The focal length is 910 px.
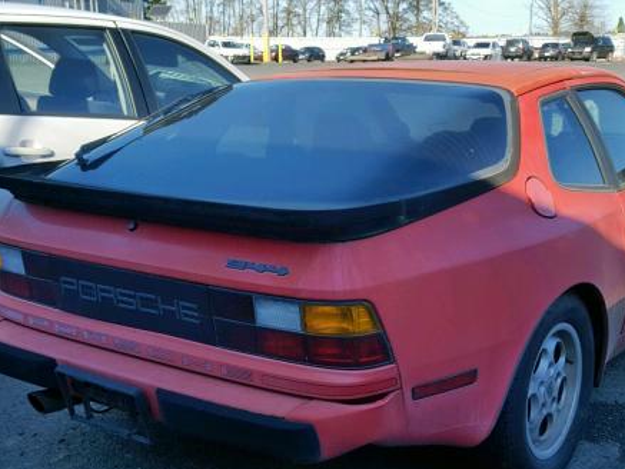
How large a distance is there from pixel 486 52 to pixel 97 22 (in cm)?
5520

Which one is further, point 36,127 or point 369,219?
point 36,127

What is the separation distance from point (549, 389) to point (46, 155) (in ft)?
9.57

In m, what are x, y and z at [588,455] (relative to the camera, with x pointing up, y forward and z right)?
(-0.85, 3.39, 1.06)

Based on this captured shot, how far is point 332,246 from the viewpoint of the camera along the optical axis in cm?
249

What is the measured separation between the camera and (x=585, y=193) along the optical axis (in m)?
3.35

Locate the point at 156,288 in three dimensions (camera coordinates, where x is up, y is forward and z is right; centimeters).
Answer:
(-16, 279, -47)

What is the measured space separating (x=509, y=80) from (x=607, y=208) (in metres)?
0.61

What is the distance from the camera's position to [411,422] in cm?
261

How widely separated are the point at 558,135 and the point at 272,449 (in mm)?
1691

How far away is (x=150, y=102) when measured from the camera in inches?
210

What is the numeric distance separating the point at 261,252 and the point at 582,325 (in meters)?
1.34

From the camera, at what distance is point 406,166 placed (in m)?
2.94

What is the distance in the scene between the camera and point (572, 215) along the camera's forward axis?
3192 mm

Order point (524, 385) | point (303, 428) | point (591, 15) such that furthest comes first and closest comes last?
point (591, 15) > point (524, 385) > point (303, 428)

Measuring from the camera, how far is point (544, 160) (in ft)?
10.5

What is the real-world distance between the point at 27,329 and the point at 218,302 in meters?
0.93

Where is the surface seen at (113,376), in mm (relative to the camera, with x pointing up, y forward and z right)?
(-441, 2832, -614)

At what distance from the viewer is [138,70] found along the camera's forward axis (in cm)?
533

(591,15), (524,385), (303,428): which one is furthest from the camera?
(591,15)

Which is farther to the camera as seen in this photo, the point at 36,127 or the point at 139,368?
the point at 36,127

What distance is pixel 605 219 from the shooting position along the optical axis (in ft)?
11.1

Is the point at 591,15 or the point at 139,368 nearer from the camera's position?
the point at 139,368
